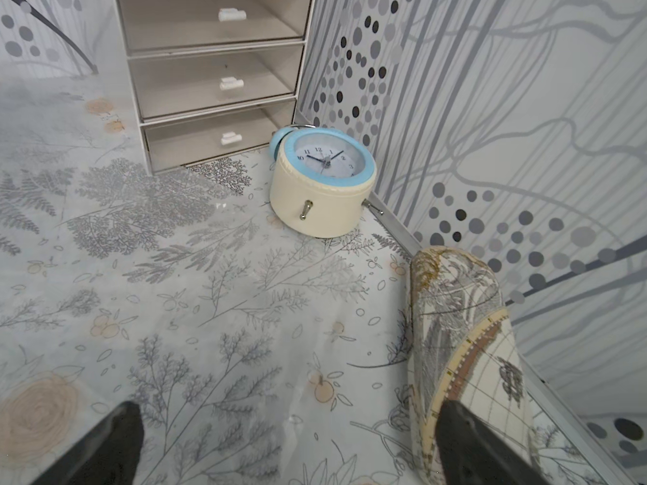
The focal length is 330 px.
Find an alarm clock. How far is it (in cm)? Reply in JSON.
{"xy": [324, 166], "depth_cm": 26.7}
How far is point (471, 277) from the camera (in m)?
0.234
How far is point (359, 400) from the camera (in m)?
0.205
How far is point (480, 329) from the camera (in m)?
0.205
